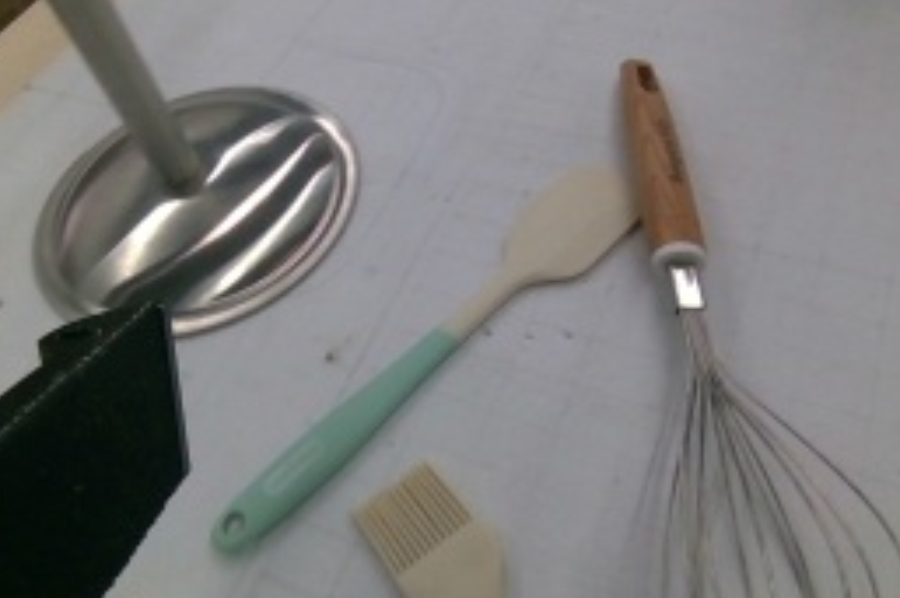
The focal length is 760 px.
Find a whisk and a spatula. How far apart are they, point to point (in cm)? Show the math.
Whisk: pixel (786, 575), depth ~ 22.4 cm
Spatula: pixel (576, 222), depth ~ 30.8 cm
Offset in the image plane ~ 12.3 cm
Depth offset = 30.8 - 22.4 = 8.4 cm
Straight-line distance = sqrt(offset in the image plane**2 + depth offset**2) = sqrt(12.3**2 + 8.4**2) = 14.9 cm
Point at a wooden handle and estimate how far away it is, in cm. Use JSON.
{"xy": [663, 183], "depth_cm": 28.7}
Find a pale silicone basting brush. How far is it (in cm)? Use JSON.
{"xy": [439, 554], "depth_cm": 23.4}
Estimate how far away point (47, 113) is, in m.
0.391
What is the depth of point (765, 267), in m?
0.288
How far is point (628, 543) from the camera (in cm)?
23.5
